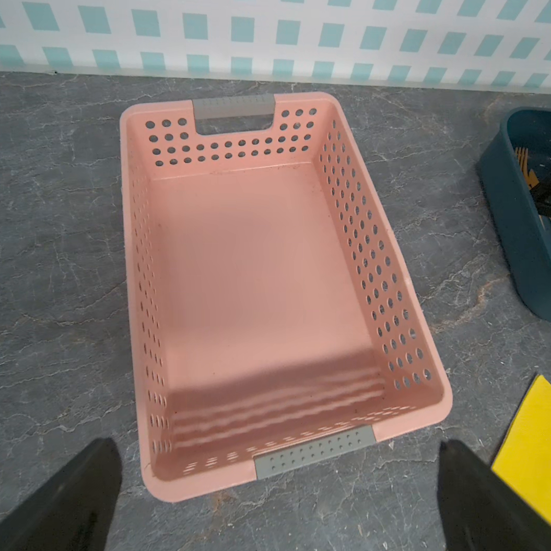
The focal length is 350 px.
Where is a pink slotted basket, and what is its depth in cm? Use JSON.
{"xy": [288, 366], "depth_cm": 32.0}
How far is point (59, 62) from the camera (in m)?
0.469
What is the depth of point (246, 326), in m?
0.331
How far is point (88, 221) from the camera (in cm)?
35.9
